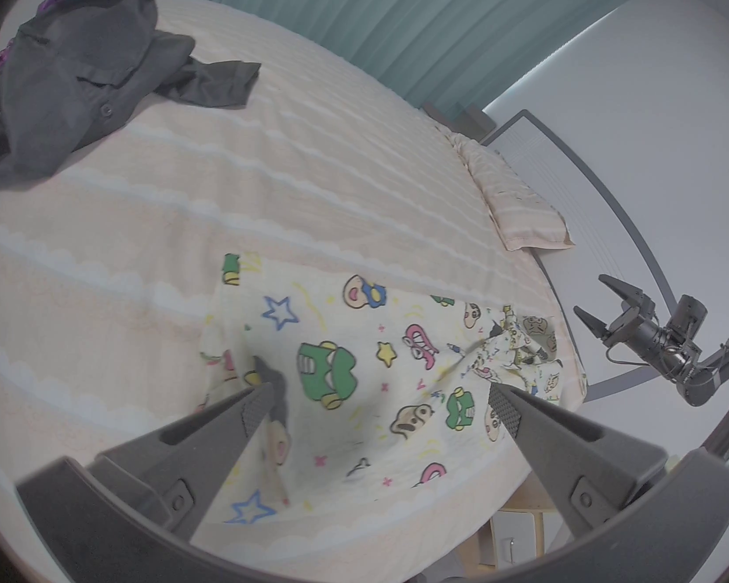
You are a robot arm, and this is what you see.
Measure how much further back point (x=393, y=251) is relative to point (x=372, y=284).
6.4 centimeters
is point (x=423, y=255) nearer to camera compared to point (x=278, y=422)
no
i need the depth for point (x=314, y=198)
23.3 centimeters
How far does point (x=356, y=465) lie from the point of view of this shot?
13.6 centimeters
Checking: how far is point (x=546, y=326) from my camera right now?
38.9 centimeters
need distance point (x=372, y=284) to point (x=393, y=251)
8.2 centimeters
